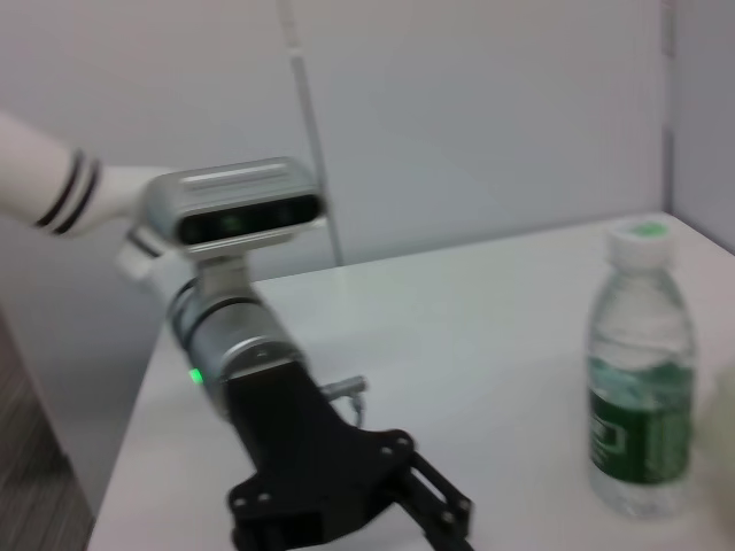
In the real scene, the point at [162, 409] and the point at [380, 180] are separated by thirty-five centimetres, point to point.
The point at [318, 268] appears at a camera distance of eighty-four centimetres.
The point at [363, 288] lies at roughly seventy-six centimetres from the camera.
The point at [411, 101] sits seventy-six centimetres from the camera.
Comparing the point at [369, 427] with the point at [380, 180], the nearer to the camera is the point at [369, 427].
